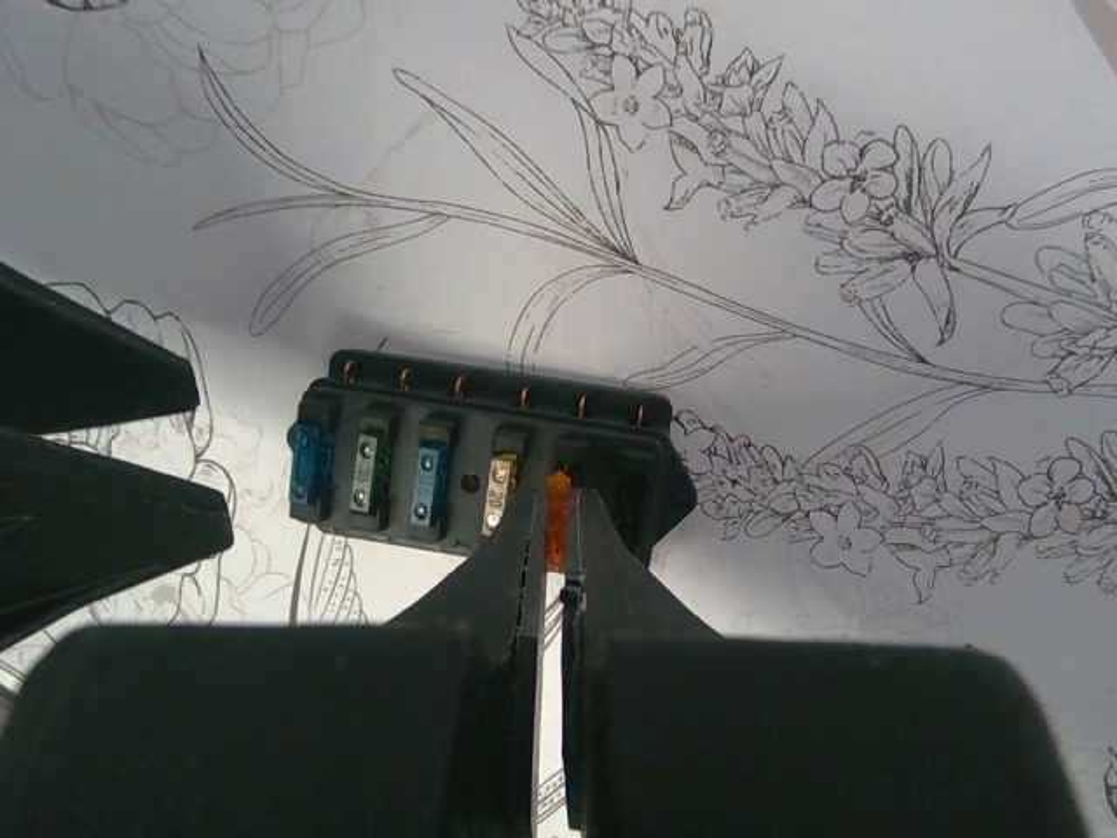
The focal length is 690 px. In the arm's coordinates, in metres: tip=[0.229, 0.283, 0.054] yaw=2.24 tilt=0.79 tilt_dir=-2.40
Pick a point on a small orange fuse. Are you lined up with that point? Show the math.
Small orange fuse: at (561, 487)
Spot straight below the gripper: (557, 472)
Gap right in the picture: about 0.007 m
Gap up in the picture: about 0.005 m, after correcting for the viewing angle (in raw pixels, the point is below the landing spot)
Picture right, in the arm's axes = (cos(yaw), sin(yaw)) = (cos(2.24), sin(2.24)) = (-0.620, 0.784)
Picture up, in the arm's axes = (-sin(yaw), cos(yaw)) = (-0.784, -0.620)
Move = gap right * picture right + gap up * picture up = 0.007 * (-0.620, 0.784) + 0.005 * (-0.784, -0.620) = (-0.008, 0.002) m
New position = tip + move = (0.229, 0.283) + (-0.008, 0.002) = (0.221, 0.285) m
Distance to move = sqrt((-0.008)^2 + 0.002^2) = 0.008 m
Lined up (within 0.02 m)? 0.008 < 0.02, so yes
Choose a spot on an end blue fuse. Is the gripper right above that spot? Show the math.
End blue fuse: at (311, 470)
Spot straight below the gripper: (557, 472)
Gap right in the picture: about -0.057 m
Gap up in the picture: about 0.005 m
Picture right, in the arm's axes = (cos(yaw), sin(yaw)) = (cos(2.24), sin(2.24)) = (-0.620, 0.784)
Picture up, in the arm's axes = (-sin(yaw), cos(yaw)) = (-0.784, -0.620)
Move = gap right * picture right + gap up * picture up = -0.057 * (-0.620, 0.784) + 0.005 * (-0.784, -0.620) = (0.031, -0.048) m
New position = tip + move = (0.229, 0.283) + (0.031, -0.048) = (0.260, 0.235) m
Distance to move = sqrt(0.031^2 + (-0.048)^2) = 0.057 m
Lined up (within 0.02 m)? 0.057 >= 0.02, so no
